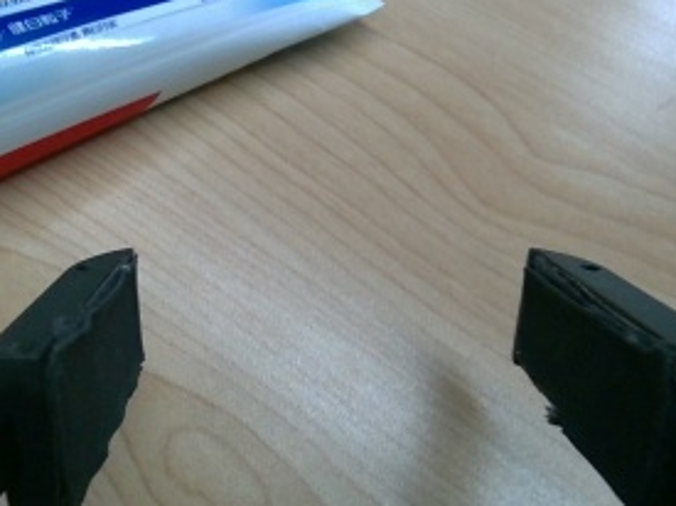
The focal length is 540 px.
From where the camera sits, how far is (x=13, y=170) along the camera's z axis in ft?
0.446

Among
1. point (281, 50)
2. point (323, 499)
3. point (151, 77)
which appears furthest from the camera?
point (281, 50)

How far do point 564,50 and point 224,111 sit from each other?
113 millimetres

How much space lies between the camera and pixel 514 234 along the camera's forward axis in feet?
0.477

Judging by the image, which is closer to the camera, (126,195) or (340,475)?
(340,475)

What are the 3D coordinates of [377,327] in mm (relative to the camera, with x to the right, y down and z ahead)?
(9, 18, 128)

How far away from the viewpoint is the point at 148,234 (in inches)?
5.20

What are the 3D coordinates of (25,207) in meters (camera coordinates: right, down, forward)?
(-0.081, -0.012, 0.131)

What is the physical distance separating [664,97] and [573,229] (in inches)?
2.54

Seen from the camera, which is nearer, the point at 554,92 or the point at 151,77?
the point at 151,77

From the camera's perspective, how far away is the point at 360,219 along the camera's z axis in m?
0.142

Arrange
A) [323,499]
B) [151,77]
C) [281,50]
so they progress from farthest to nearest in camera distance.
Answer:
1. [281,50]
2. [151,77]
3. [323,499]

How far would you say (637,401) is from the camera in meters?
0.071

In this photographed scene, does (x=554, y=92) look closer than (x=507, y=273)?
No

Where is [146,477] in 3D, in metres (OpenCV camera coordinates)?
(-0.039, 0.046, 0.106)

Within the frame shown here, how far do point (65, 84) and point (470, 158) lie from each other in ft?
0.359

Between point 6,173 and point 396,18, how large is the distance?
0.131m

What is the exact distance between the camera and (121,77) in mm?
130

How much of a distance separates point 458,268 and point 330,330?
0.037m

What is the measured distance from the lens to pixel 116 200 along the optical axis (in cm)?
13.6

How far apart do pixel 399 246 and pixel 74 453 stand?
9.3cm

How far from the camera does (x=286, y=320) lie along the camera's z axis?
12.6 centimetres

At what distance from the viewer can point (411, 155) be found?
154mm
